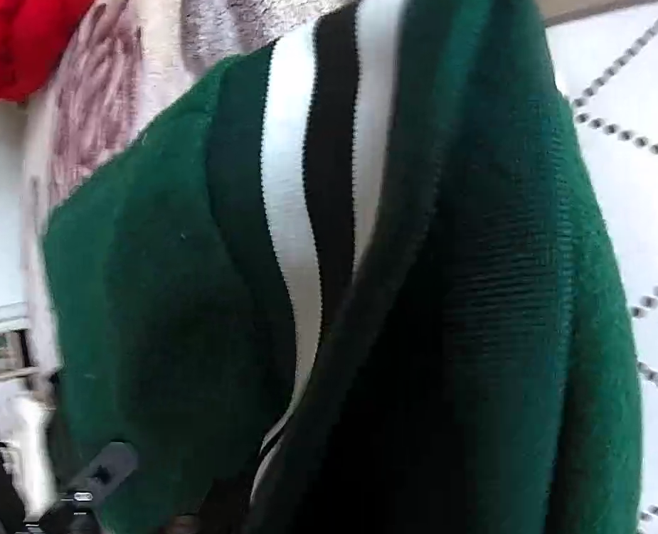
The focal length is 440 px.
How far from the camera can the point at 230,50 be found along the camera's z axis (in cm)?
33.2

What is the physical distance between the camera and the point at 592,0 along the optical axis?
0.139 meters

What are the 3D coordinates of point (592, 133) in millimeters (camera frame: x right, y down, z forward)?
(102, -58, 148)

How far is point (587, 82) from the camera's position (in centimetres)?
14.7

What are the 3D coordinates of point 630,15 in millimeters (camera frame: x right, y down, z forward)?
(118, -113, 129)

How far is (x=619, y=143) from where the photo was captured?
0.140 metres

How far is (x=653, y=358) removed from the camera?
13.3 centimetres

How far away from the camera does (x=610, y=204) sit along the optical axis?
145 millimetres

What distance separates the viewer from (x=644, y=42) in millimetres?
127

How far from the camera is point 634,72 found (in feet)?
0.433

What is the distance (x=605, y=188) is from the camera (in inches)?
5.74
